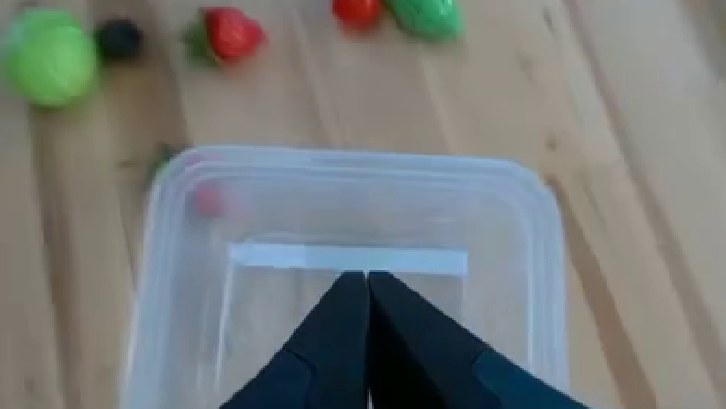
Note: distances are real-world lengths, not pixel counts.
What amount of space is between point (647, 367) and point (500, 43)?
0.178m

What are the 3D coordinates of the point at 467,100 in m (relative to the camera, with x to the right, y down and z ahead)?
(0.054, -0.055, 0.324)

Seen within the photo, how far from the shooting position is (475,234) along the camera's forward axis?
30.9 centimetres

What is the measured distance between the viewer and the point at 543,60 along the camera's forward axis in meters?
0.332

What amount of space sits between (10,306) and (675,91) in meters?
0.362

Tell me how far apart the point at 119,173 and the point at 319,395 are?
0.277 meters

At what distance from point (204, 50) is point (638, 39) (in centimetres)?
23.4

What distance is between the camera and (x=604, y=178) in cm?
31.9

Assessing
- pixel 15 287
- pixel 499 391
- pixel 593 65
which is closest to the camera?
pixel 499 391

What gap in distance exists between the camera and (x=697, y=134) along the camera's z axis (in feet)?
1.069

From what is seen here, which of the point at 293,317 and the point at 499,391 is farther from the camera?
the point at 293,317

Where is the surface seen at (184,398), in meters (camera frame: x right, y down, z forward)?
(-0.086, 0.093, 0.286)

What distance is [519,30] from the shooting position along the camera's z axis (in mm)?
335

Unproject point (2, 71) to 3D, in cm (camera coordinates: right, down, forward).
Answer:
(-20.1, -7.5, 32.0)

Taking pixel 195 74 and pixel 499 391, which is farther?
pixel 195 74

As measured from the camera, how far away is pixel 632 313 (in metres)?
0.304

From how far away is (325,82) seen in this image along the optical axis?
0.324 metres

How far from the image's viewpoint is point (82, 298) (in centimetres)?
29.4

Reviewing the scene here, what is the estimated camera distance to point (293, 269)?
0.301m

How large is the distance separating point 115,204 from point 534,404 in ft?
0.927

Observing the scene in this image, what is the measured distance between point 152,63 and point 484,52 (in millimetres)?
180

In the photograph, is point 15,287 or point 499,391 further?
point 15,287

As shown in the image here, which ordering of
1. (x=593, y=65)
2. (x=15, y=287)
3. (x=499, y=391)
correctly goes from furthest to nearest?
(x=593, y=65) → (x=15, y=287) → (x=499, y=391)
